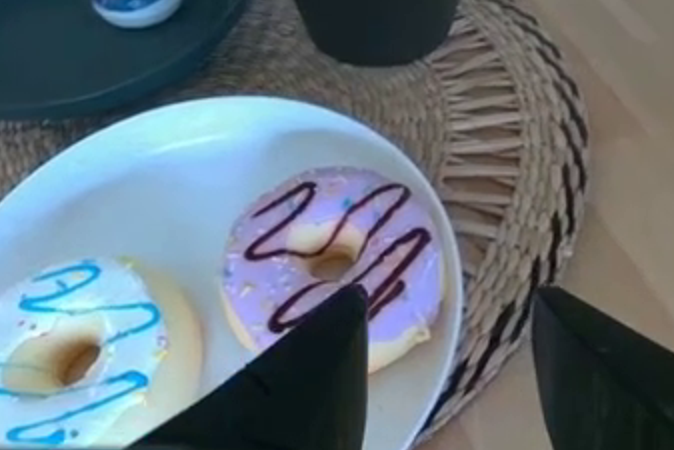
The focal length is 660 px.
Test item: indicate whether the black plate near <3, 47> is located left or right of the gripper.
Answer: left
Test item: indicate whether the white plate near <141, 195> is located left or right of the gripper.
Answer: left
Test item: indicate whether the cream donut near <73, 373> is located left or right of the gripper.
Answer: left
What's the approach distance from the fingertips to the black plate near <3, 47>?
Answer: 26.3 cm
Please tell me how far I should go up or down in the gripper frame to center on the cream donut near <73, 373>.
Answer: down 7.6 cm
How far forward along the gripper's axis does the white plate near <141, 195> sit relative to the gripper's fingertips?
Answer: 17.8 cm
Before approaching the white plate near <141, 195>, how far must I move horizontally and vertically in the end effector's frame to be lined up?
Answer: left 12.6 cm, down 3.9 cm
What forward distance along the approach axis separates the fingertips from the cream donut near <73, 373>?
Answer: 9.7 cm
